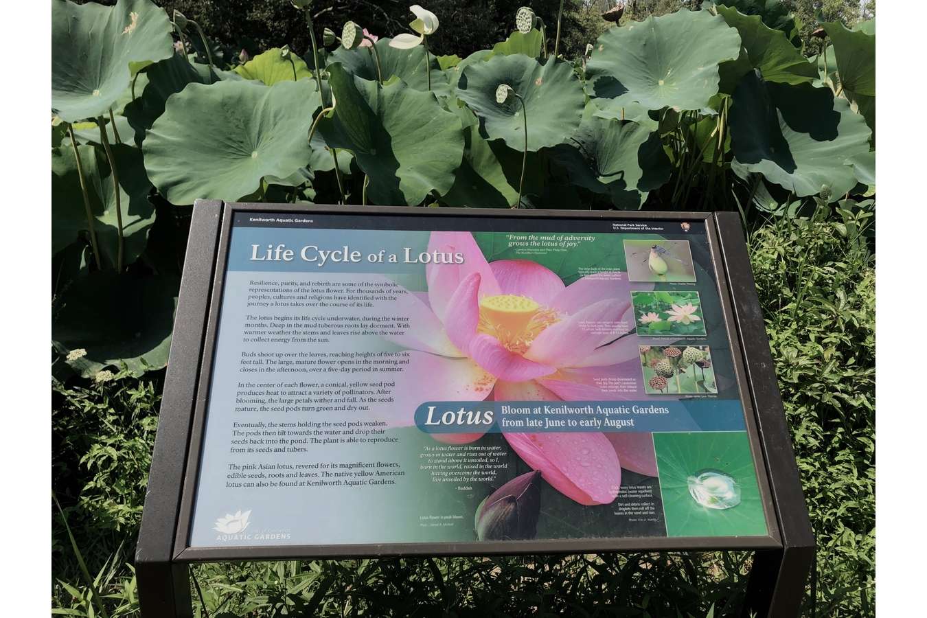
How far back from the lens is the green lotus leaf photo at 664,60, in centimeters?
Around 254.0 cm.
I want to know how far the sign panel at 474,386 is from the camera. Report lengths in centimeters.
Around 147.1 cm.
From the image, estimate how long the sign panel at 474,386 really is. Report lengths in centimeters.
Around 89.0 cm.
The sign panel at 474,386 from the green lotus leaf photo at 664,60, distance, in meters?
Around 1.474 m.
